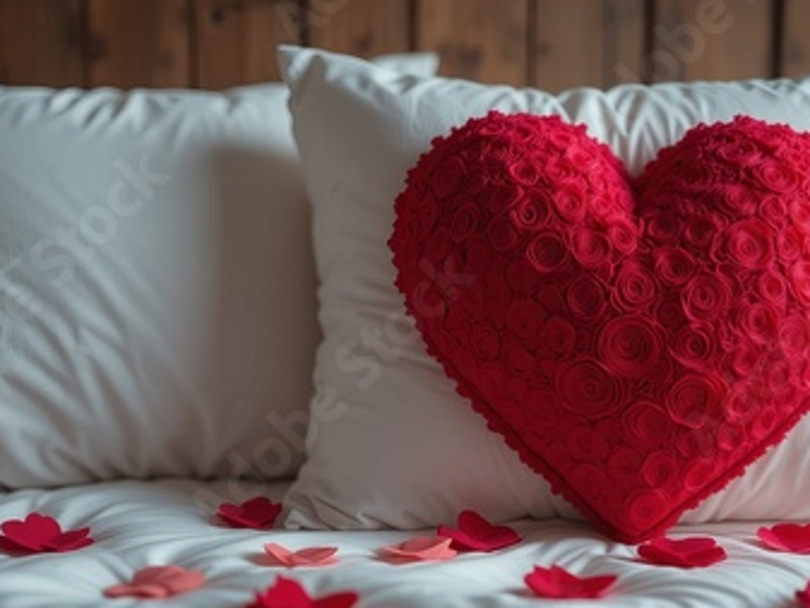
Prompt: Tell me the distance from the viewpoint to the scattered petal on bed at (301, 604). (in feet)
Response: approx. 3.7ft

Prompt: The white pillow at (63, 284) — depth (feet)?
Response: approx. 4.6ft

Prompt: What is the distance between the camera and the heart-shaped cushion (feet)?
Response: approx. 4.1ft

